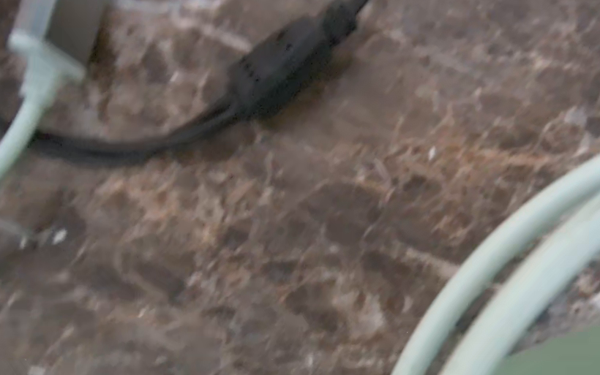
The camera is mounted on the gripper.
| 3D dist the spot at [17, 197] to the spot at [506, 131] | 12.5 cm |
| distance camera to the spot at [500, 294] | 6.6 cm |
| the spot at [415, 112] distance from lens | 12.8 cm |
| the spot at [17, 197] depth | 13.8 cm |
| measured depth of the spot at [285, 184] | 12.9 cm |
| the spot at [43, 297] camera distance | 13.2 cm |
